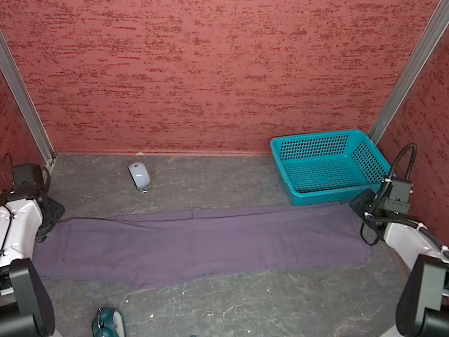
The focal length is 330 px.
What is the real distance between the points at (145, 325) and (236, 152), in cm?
70.9
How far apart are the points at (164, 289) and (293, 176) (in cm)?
60.9
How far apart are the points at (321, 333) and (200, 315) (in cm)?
31.3
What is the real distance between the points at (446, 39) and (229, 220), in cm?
77.5
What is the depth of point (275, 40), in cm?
92.3
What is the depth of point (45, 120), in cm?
115.7
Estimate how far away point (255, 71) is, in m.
0.996
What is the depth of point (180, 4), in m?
0.845
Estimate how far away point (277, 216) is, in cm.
107.2
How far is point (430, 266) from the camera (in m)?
0.479
